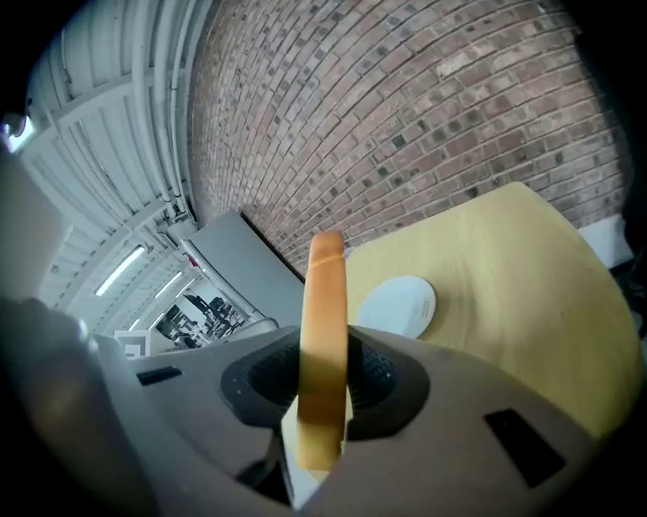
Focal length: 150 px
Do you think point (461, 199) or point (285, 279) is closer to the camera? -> point (461, 199)
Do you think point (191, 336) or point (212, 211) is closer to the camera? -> point (212, 211)
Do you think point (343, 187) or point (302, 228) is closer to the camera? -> point (343, 187)
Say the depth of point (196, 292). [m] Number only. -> 4.33
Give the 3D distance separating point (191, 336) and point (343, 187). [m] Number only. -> 6.95
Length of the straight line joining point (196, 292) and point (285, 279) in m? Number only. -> 5.09
